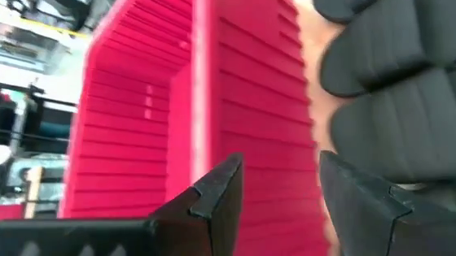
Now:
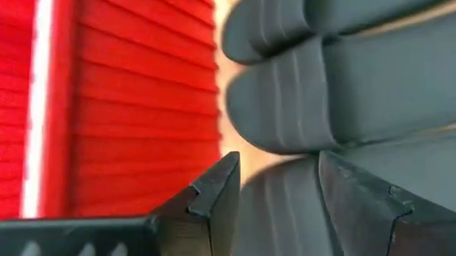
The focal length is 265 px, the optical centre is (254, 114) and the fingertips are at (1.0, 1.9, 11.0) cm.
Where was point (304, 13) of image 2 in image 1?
[421, 45]
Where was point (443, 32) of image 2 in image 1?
out of view
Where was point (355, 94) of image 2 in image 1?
out of view
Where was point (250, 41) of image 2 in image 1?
[353, 76]
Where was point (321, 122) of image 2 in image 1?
out of view
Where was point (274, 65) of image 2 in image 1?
[387, 96]
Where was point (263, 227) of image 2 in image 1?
out of view
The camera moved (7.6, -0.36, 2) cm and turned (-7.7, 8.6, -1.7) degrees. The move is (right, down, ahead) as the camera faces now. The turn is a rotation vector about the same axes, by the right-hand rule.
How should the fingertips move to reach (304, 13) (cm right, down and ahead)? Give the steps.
Match in image 1: (421, 45)
Lens distortion: small
Without the rotation = (421, 45) rotated by (7.7, -8.6, 1.7) degrees = (378, 17)
Shift in x = 378 − 304 = 74 px
Pixels from centre = 378 − 254 = 124 px
Depth = (focal length × move right − pixels from centre × move ahead) / shift = (265 × 7.6 − 124 × 2) / 74 = (2014 − 248) / 74 = 1766 / 74 = 23.9 cm
Right of the camera ≈ 4.6 cm
Down from the camera ≈ -9.2 cm
Offset = (right, down, depth) − fingertips = (4.6, -9.2, 23.9) − (1.0, 1.9, 11.0) = (3.6, -11.1, 12.9) cm
Would closing now pinch that exact spot? no
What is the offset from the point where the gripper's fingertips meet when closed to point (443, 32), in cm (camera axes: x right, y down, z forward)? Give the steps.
Match in image 1: out of view, so can't triangulate
Depth by eye ≈ 20.6 cm
Right of the camera ≈ 14.9 cm
Down from the camera ≈ -6.4 cm
Offset = (right, down, depth) − fingertips = (14.9, -6.4, 20.6) − (1.0, 1.9, 11.0) = (13.9, -8.3, 9.6) cm
Would closing now pinch that exact spot? no
